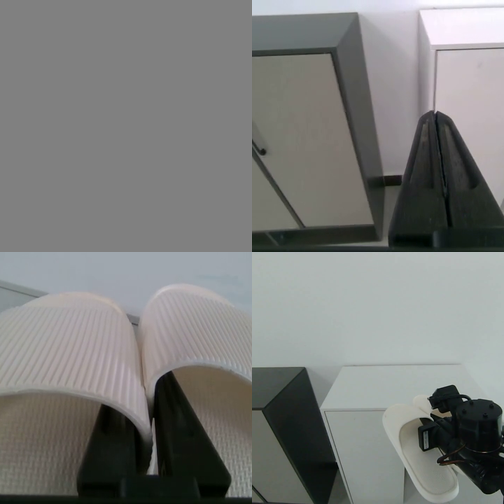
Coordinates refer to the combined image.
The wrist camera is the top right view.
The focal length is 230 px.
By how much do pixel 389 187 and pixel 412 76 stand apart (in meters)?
0.612

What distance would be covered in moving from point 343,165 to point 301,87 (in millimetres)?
249

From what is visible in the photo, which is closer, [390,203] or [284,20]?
[284,20]

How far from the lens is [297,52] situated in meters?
0.473

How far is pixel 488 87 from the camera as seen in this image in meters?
0.481

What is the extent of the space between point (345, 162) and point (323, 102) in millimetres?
195

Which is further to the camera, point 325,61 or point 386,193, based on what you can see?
point 386,193

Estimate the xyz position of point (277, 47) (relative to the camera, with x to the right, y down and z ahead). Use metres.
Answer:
(-0.192, -0.151, 0.481)

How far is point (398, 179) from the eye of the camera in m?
1.134

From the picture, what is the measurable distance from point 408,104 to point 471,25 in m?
0.399

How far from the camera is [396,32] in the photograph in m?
0.708

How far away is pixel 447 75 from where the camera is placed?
0.472 metres

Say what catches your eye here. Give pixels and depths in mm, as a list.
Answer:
- door panel (494, 119): 535 mm

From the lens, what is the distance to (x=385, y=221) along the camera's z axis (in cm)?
102.1

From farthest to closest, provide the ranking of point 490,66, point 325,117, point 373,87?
1. point 373,87
2. point 325,117
3. point 490,66

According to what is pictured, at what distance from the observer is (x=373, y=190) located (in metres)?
0.826

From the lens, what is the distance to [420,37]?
2.028 feet

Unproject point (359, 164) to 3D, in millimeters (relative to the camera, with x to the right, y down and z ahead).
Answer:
(-48, 107, 660)
